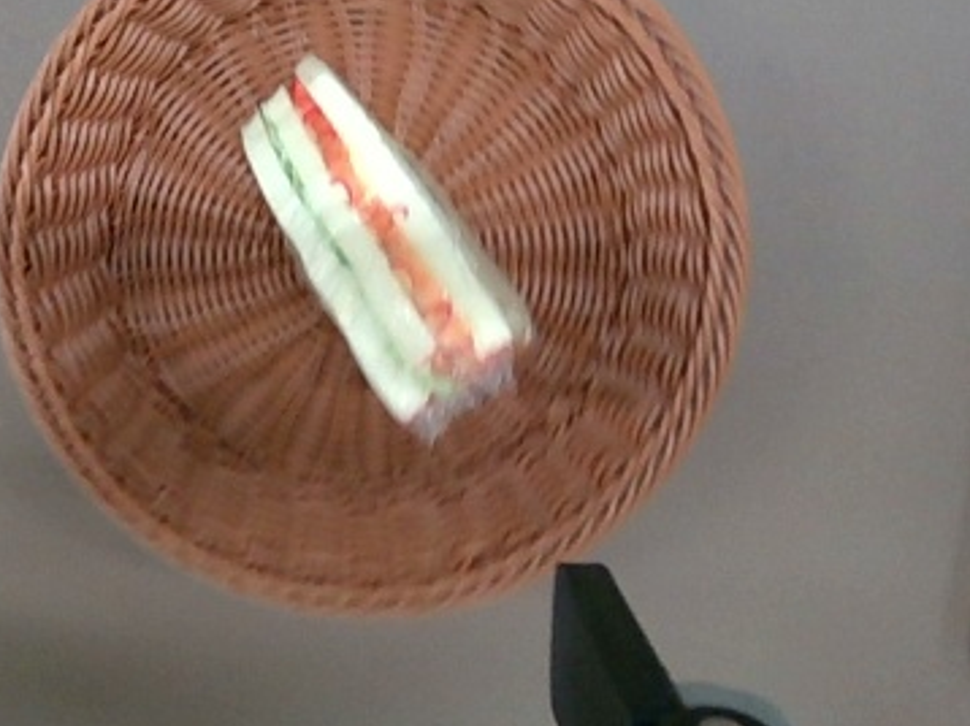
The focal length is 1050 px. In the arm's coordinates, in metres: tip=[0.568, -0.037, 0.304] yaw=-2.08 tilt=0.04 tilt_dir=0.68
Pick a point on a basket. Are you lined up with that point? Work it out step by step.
Basket: pixel (193, 383)
Spot straight below the gripper: (313, 302)
Error right in the picture ≈ -0.058 m
Error up in the picture ≈ -0.054 m
Picture right, in the arm's axes = (cos(yaw), sin(yaw)) = (cos(-2.08), sin(-2.08)) = (-0.487, -0.873)
Picture up, in the arm's axes = (-sin(yaw), cos(yaw)) = (0.873, -0.487)
Move = error right × picture right + error up × picture up = -0.058 × (-0.487, -0.873) + (-0.054) × (0.873, -0.487) = (-0.019, 0.077) m
New position = tip + move = (0.568, -0.037) + (-0.019, 0.077) = (0.549, 0.040) m
Length of the move = √((-0.019)² + 0.077²) = 0.079 m
Lined up (within 0.02 m)? 0.079 ≥ 0.02, so no
